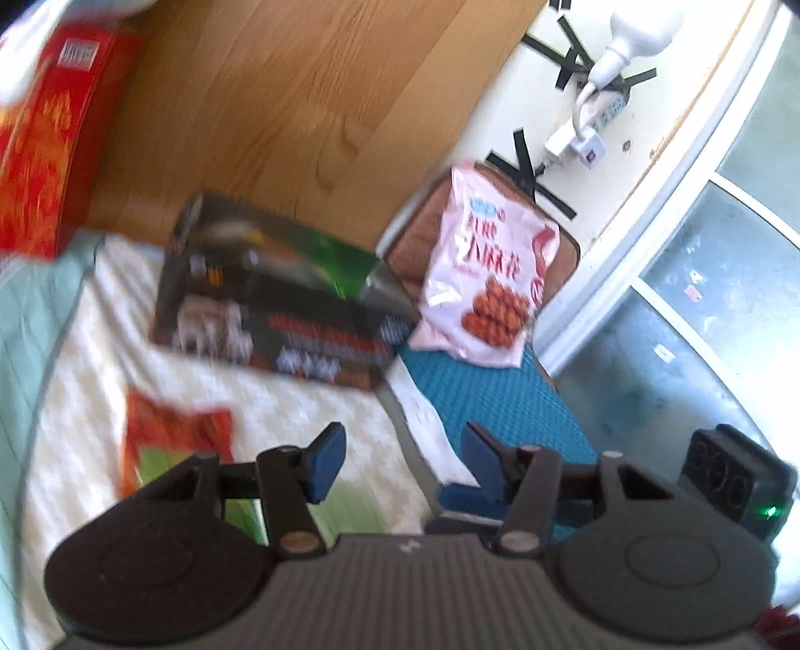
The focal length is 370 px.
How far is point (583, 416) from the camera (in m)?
0.65
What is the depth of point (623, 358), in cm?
60.5
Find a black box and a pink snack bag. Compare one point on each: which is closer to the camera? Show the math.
Black box: pixel (256, 290), depth ≈ 22.9 cm
Pink snack bag: pixel (495, 249), depth ≈ 43.8 cm
Compare the depths: 22.9 < 43.8
Closer to the camera: black box
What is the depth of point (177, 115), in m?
0.26
